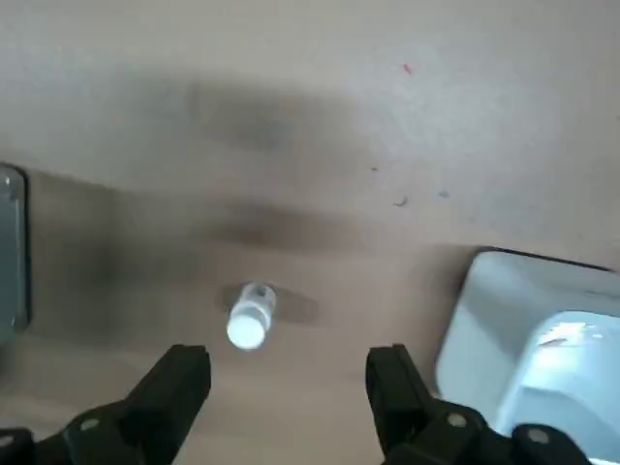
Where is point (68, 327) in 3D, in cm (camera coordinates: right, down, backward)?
(-24.4, 9.1, -37.1)

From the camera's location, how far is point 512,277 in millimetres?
262

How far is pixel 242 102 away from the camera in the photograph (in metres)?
0.30

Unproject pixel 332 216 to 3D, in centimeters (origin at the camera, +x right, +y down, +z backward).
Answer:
(1.7, -1.7, -32.3)

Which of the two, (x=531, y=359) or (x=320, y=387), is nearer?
(x=531, y=359)

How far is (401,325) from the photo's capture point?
354 millimetres

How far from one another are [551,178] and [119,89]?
35.7cm

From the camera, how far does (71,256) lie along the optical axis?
1.134ft

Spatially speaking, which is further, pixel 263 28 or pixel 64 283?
pixel 64 283

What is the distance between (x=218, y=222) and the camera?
32.9cm

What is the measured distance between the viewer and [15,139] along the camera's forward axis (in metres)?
0.31

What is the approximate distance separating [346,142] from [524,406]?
0.29 meters

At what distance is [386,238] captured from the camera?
32.7 cm

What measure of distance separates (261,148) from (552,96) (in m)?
0.23

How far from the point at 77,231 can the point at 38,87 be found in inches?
4.78

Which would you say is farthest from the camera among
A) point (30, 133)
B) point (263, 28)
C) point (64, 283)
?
point (64, 283)

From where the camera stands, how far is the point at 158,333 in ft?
1.21

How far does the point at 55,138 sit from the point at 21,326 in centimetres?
19.6

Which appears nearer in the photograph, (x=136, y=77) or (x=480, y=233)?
(x=136, y=77)

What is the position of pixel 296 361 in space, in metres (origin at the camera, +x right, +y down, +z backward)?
(-0.016, 0.125, -0.372)

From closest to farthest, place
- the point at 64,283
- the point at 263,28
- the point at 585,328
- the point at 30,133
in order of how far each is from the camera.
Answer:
the point at 263,28, the point at 30,133, the point at 585,328, the point at 64,283

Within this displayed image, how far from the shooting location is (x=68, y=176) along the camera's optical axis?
1.055ft

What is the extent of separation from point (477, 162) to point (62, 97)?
1.115ft
